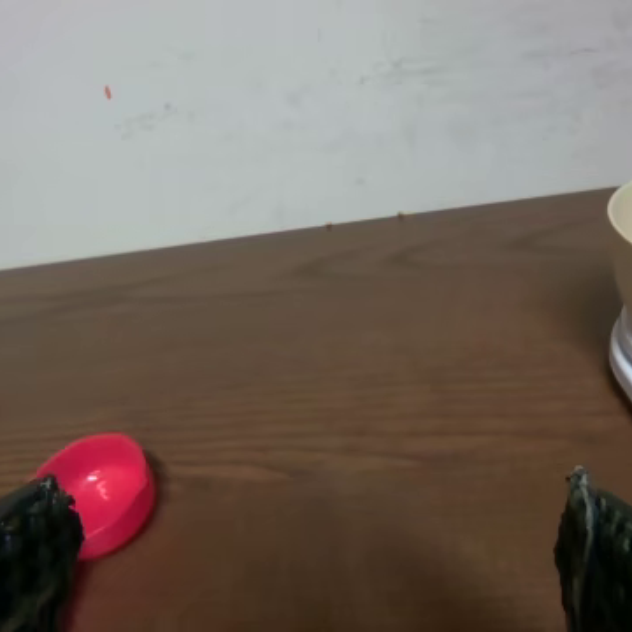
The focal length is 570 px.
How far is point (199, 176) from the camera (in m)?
0.579
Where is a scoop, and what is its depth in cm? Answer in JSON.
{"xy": [100, 471], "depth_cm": 30.8}
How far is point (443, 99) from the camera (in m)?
0.543
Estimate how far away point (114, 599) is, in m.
0.268
